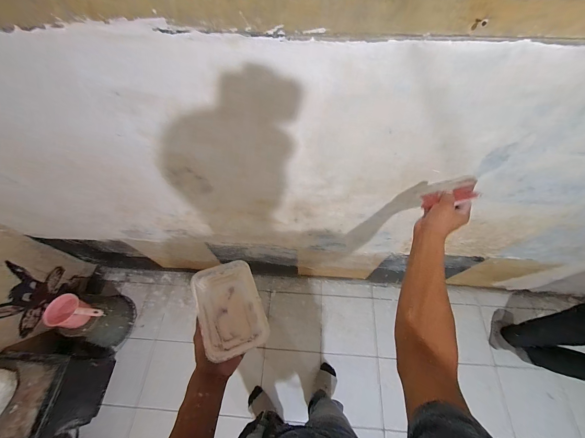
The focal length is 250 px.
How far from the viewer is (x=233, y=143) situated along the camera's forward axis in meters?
0.54

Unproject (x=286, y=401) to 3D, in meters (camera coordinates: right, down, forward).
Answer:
(-0.027, 0.879, 1.191)

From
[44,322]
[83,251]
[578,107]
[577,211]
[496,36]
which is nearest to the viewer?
[496,36]

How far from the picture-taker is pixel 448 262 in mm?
1084

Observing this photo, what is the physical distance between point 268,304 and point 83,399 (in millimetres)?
907

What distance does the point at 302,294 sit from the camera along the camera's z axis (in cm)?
141.6

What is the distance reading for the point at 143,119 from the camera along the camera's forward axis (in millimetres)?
493

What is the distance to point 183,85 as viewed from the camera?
16.57 inches

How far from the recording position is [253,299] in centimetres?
51.9

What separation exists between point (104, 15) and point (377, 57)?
0.39 m

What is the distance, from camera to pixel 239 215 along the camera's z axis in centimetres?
85.9

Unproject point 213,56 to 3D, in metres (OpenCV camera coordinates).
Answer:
(-0.121, -0.249, 0.379)

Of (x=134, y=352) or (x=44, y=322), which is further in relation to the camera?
(x=134, y=352)

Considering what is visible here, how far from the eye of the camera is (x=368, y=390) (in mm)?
1164

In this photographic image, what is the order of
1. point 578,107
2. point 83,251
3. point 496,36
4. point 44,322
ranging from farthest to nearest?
point 83,251, point 44,322, point 578,107, point 496,36

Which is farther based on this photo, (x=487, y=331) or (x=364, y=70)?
(x=487, y=331)

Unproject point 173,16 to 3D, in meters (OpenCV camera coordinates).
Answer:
(-0.164, -0.280, 0.342)

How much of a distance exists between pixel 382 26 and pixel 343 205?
0.47 meters

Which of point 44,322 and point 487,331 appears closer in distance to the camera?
point 44,322

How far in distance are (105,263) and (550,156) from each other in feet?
5.89

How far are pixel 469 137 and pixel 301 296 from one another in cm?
114.4

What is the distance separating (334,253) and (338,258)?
52mm

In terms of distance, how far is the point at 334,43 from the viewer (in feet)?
1.17
